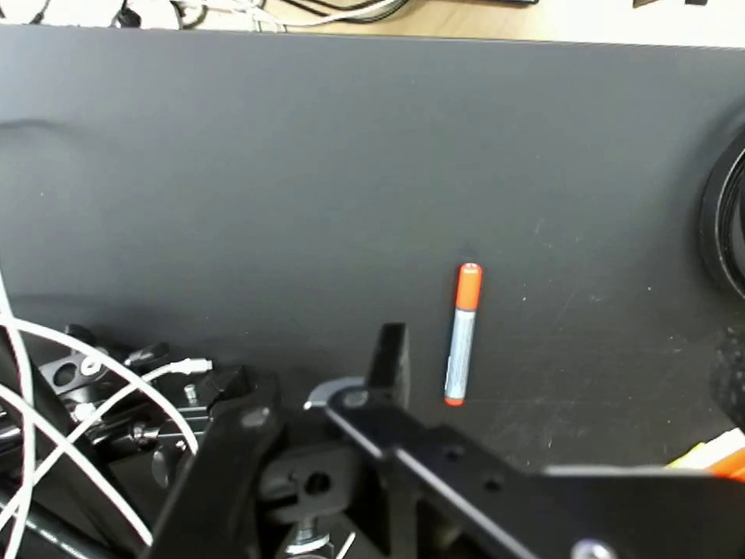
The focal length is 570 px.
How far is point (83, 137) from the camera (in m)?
0.408
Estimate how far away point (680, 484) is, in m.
0.094
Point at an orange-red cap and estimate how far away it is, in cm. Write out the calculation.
Pixel: (470, 272)
Opposite edges: (466, 310), (472, 263)
Apparent size = √((472 − 466)² + (310 − 263)²) = 47 px
Physical size ≈ 4.1 cm
Depth = focal length × physical size ÷ apparent size = 570 × 4.1 ÷ 47 = 49.7 cm
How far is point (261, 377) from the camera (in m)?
0.487
